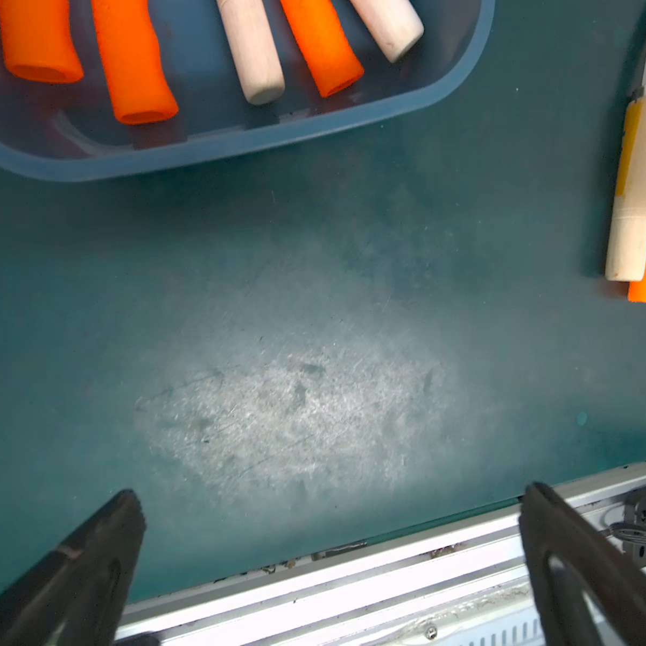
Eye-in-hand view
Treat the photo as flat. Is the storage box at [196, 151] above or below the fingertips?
above
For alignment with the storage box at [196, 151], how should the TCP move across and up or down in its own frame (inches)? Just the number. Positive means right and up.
(-2.1, 3.0)
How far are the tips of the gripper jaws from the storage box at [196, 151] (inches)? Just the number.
5.5
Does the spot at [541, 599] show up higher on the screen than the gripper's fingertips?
no
